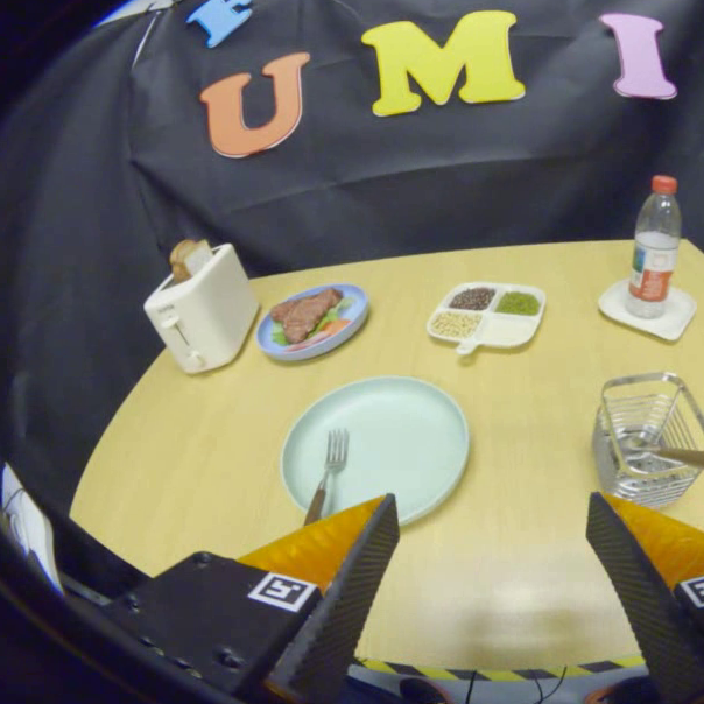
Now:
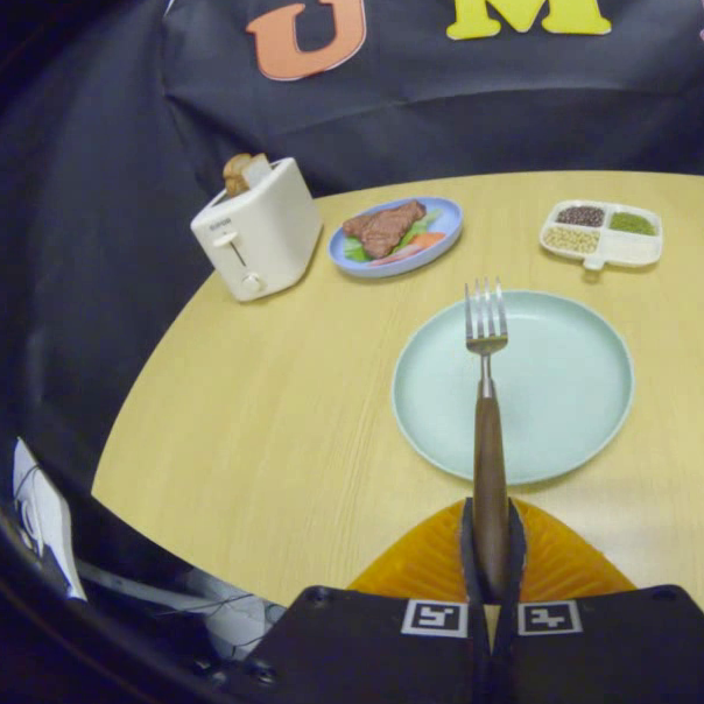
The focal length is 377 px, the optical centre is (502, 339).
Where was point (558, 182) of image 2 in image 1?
[465, 261]
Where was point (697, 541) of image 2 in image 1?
[521, 599]
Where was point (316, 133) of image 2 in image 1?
[260, 211]
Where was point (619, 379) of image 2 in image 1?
[460, 455]
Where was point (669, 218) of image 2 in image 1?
[557, 293]
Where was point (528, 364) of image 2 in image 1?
[390, 440]
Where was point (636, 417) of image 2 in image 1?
[475, 488]
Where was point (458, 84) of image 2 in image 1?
[382, 165]
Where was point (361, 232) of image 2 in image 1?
[284, 318]
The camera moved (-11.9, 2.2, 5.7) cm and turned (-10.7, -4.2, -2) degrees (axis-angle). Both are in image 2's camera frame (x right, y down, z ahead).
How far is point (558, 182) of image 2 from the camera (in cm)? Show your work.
Match in image 1: (465, 261)
Lens distortion: too large to triangulate
Depth by eye: about 67.7 cm
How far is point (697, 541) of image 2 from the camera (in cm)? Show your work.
Match in image 1: (521, 599)
Lens distortion: too large to triangulate
Depth by eye: about 21.1 cm
